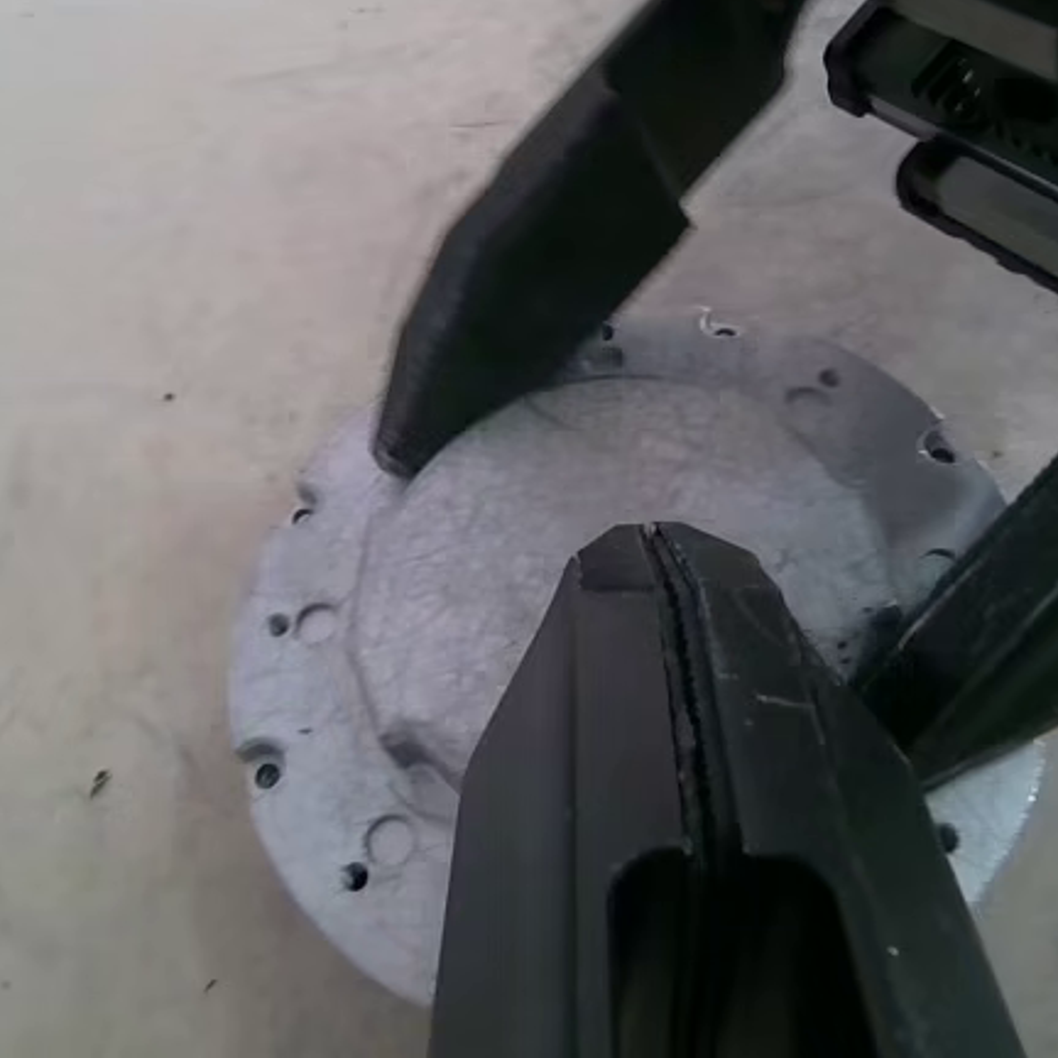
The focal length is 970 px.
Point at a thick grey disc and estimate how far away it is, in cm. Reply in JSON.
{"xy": [402, 593], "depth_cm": 12.1}
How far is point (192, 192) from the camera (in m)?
0.22
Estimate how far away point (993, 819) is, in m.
0.10
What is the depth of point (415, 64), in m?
0.24
